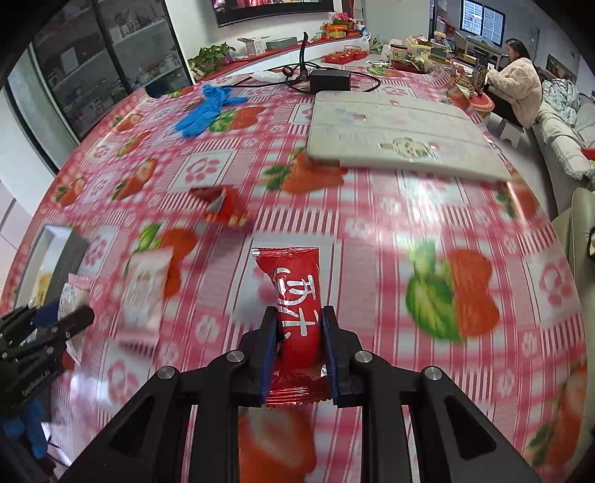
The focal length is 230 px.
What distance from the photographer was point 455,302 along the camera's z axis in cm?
13.4

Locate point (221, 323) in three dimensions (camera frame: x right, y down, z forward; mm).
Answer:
(-55, 48, 149)

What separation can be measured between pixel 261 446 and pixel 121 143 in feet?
1.94

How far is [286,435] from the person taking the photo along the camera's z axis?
0.11m

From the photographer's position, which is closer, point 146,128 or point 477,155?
point 477,155

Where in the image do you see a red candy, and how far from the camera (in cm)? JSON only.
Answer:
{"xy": [297, 293], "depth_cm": 11.1}

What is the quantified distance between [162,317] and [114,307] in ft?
0.23

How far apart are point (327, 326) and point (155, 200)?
0.24 meters

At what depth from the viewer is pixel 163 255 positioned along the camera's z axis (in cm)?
16.5

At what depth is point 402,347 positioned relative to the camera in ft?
0.42

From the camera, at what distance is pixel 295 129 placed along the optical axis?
0.25 meters

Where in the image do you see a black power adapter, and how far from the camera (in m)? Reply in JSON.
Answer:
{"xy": [329, 80], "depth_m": 0.282}

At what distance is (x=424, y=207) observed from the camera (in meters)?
0.18

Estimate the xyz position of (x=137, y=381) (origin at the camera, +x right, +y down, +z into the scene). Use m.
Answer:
(-0.131, 0.102, 0.129)

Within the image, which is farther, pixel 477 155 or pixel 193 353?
pixel 477 155

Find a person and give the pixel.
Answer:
(517, 86)

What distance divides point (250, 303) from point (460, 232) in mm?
179

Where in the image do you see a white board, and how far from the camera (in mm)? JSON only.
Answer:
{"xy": [402, 130], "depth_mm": 221}

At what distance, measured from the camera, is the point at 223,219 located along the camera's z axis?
0.543 feet

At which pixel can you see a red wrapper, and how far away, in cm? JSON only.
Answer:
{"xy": [222, 204], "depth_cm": 16.3}

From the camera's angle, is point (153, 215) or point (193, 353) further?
point (153, 215)

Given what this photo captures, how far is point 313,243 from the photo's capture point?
171 mm
